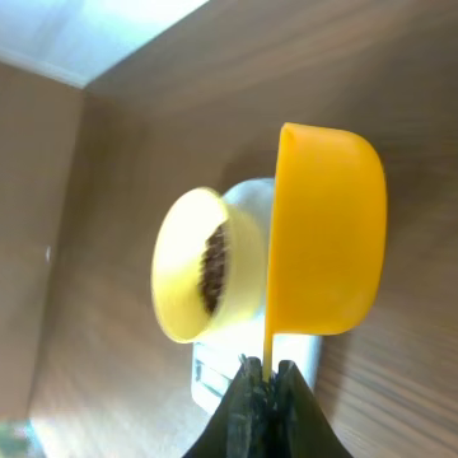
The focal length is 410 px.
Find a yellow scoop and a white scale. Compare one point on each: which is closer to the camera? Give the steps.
Yellow scoop: pixel (327, 227), depth ≈ 10.6 cm
White scale: pixel (206, 361), depth ≈ 39.8 cm
Depths: 10.6 < 39.8
Closer to the camera: yellow scoop
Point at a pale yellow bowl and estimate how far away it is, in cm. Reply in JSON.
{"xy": [200, 211], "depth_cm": 35.8}
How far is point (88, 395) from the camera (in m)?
0.683
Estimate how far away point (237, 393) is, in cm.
7.4
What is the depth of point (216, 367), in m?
0.384
